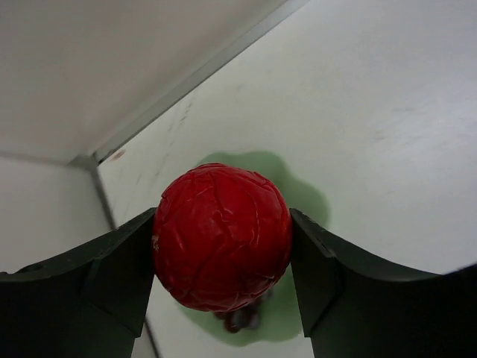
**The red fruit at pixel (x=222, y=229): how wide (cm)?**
roughly 5.5 centimetres

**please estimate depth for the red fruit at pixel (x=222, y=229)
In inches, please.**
roughly 4.0 inches

